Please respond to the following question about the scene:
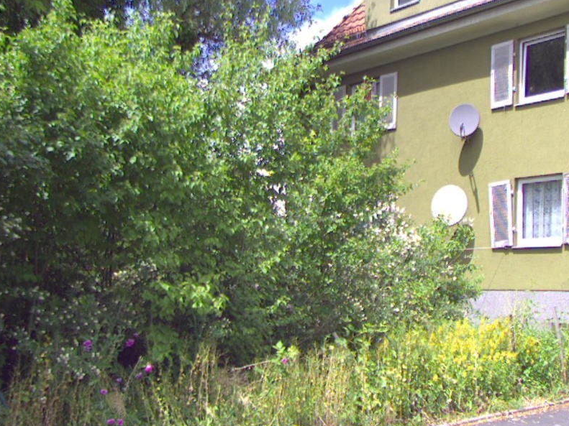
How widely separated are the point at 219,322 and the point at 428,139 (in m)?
10.6

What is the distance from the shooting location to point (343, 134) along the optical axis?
9.37 meters

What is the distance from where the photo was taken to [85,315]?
5737 millimetres

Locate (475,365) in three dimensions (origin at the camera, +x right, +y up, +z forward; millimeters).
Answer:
(2193, -1708, 8320)

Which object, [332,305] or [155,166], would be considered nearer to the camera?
[155,166]

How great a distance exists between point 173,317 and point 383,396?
2284 millimetres

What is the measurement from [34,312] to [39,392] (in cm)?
146

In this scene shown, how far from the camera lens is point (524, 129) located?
48.3 ft

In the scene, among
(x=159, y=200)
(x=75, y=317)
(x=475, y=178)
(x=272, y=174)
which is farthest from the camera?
(x=475, y=178)

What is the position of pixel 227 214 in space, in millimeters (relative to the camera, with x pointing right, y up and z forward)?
(-562, -18, 6922)

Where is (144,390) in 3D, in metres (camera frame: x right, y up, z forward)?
(-1.24, -1.51, 6.13)

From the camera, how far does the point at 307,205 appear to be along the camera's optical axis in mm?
8728

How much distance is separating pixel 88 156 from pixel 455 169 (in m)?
11.3

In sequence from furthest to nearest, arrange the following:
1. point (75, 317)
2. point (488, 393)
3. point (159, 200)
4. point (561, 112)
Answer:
point (561, 112) > point (488, 393) > point (159, 200) > point (75, 317)

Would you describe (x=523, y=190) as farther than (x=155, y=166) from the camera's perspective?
Yes

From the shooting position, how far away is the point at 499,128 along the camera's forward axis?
15103 mm

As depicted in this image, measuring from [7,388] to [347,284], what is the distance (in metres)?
3.87

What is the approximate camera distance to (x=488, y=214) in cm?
1505

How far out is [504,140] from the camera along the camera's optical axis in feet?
49.3

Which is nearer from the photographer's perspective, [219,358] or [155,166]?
[155,166]

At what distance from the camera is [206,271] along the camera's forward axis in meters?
6.90

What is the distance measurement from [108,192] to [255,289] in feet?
7.46

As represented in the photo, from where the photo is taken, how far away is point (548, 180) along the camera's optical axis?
14.6 metres
